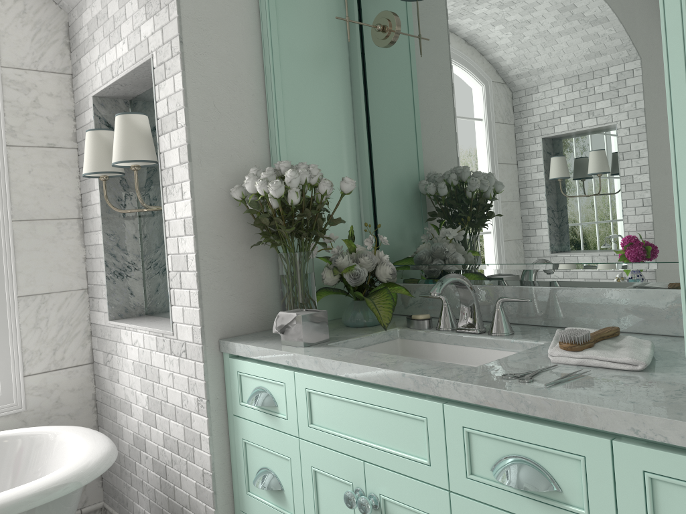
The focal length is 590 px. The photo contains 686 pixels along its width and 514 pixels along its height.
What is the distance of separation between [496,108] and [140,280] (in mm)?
1910

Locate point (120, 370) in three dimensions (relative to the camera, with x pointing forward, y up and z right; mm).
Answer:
(2790, -651, -1044)

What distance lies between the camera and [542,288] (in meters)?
1.98

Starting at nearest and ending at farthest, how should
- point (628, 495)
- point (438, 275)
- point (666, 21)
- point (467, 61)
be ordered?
point (628, 495)
point (666, 21)
point (467, 61)
point (438, 275)

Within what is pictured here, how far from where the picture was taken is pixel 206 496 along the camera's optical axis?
2205 mm

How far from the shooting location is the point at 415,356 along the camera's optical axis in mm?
2133

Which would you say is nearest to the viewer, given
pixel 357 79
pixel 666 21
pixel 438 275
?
pixel 666 21

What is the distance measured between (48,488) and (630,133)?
214cm

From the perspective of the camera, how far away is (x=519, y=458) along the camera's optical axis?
1270 mm

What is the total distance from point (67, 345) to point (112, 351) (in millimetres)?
309

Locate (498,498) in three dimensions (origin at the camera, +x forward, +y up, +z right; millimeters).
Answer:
(1314, -591, 343)

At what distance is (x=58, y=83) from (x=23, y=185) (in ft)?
1.84

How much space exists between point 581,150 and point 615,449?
1.04 meters

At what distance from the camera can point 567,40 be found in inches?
74.2

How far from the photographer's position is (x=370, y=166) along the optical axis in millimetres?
2589

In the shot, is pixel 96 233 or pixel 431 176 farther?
pixel 96 233

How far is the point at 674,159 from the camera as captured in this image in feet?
4.16

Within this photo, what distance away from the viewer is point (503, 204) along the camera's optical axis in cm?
209

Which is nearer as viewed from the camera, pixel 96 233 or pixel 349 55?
pixel 349 55

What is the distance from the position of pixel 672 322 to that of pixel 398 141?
122 centimetres

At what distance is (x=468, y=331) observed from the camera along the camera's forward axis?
1965 millimetres

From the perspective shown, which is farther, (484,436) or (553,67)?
(553,67)

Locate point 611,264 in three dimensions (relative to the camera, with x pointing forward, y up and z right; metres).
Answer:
(1.80, -0.10, 0.82)
